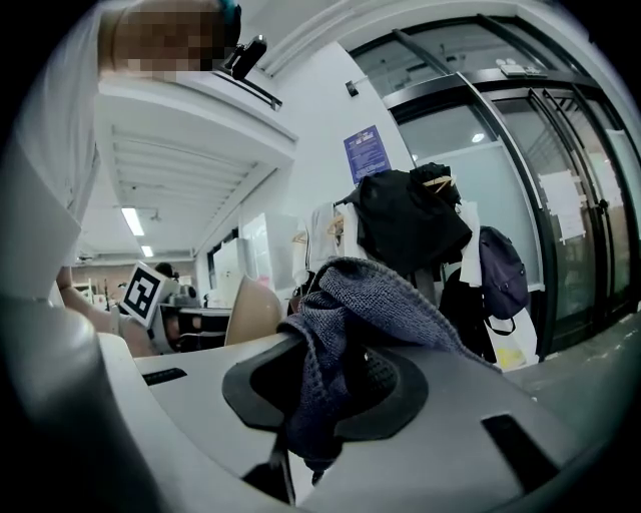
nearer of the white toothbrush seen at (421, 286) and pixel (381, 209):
Not found
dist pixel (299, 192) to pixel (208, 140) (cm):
98.8
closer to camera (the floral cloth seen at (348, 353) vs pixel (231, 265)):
Not found
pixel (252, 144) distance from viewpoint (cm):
114.1
